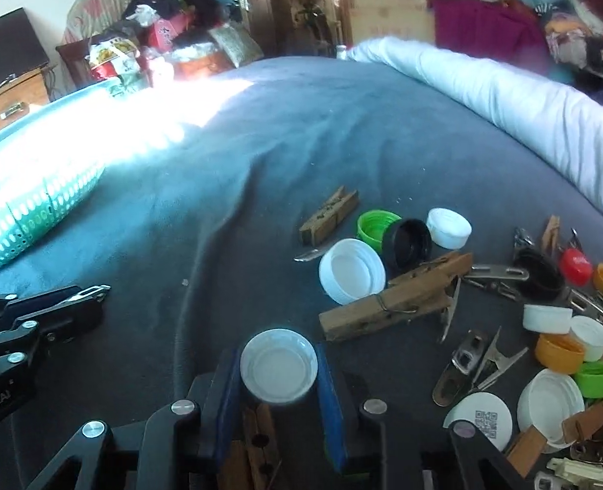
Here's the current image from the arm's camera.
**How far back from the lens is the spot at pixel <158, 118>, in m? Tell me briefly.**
That's 0.487 metres.

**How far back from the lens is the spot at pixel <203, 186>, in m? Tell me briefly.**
That's 0.236 metres.

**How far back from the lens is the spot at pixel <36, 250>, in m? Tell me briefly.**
That's 0.185 metres.

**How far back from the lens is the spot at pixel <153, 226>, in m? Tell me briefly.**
That's 0.195 metres.

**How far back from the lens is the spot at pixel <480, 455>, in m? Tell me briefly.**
That's 0.050 metres.

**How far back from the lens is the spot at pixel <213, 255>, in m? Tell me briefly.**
That's 0.166 metres.

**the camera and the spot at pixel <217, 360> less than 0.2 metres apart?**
Yes.

